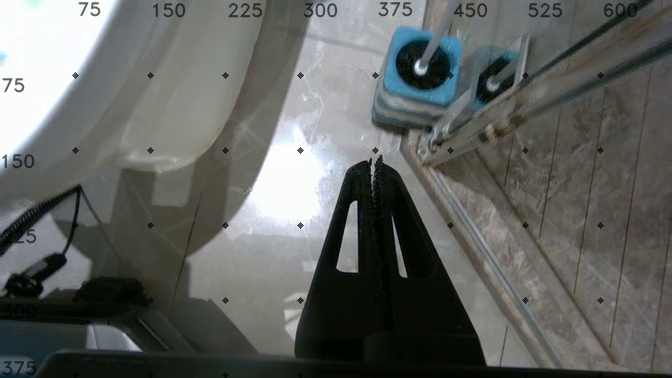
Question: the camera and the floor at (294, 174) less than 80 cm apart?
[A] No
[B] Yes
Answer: [B]

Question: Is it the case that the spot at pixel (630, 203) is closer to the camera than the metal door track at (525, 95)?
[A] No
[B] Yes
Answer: [A]

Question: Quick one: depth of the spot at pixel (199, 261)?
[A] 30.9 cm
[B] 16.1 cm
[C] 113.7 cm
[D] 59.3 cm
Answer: [D]

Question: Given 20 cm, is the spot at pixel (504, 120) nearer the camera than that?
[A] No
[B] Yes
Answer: [A]

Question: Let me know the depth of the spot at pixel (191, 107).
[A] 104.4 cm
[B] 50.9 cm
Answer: [B]

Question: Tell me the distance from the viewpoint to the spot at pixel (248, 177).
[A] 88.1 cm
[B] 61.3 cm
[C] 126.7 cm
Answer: [B]

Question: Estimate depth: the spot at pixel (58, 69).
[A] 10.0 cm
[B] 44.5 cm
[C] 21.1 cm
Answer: [C]

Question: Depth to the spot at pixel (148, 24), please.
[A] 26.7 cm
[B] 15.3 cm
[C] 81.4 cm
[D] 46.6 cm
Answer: [A]

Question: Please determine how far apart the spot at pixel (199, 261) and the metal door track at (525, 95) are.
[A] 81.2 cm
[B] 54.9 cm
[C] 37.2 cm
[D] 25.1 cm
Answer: [B]

